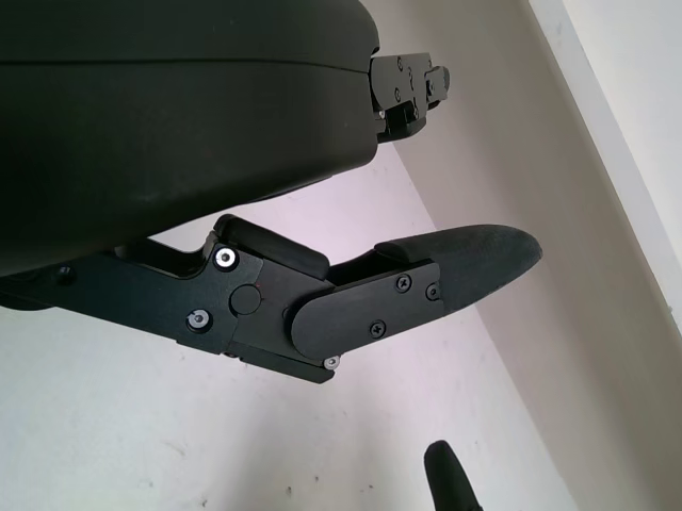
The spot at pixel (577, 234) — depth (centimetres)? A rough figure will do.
The spot at pixel (577, 234) sits about 53 centimetres away.
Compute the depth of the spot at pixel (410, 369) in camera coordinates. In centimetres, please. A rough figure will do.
I'd estimate 40 centimetres.
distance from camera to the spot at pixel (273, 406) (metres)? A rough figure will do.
Roughly 0.25 metres from the viewpoint.
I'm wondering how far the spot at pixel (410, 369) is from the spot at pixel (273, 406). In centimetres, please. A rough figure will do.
The distance is about 19 centimetres.
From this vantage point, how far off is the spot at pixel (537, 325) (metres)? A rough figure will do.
Somewhere near 0.61 metres.
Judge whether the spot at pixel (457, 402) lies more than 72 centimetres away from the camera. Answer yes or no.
No.
